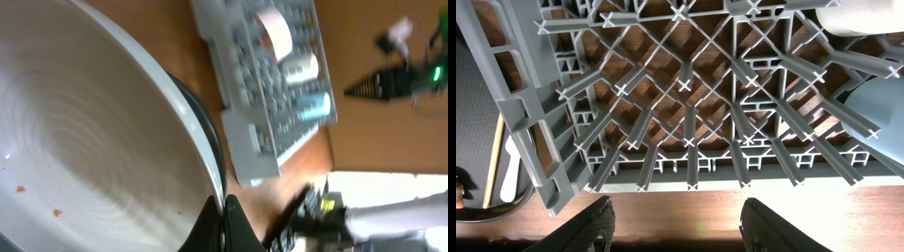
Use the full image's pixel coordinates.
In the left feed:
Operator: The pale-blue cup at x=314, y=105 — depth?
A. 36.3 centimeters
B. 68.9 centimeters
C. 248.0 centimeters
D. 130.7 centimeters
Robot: B.
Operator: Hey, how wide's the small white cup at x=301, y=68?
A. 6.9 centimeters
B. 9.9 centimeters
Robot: B.
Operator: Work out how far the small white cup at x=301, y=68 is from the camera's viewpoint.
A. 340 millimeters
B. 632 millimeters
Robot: B.
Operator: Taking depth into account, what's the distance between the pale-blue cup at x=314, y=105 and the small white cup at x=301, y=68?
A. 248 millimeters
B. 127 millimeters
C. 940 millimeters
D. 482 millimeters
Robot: B.
